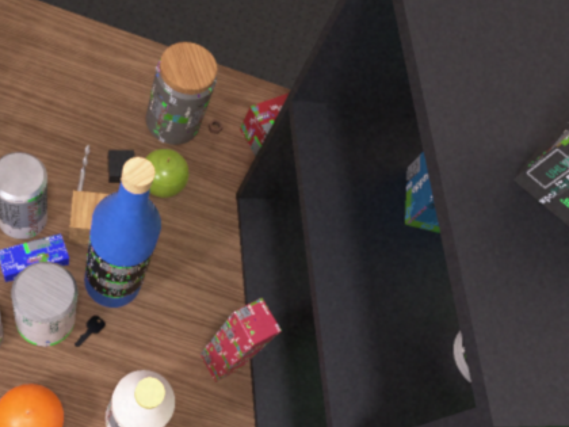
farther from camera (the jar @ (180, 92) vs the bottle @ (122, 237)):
The jar.
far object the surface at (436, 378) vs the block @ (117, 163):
The block @ (117, 163).
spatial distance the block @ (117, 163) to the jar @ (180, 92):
14 centimetres.
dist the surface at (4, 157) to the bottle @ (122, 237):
21 centimetres.
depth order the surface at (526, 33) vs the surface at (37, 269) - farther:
The surface at (37, 269).
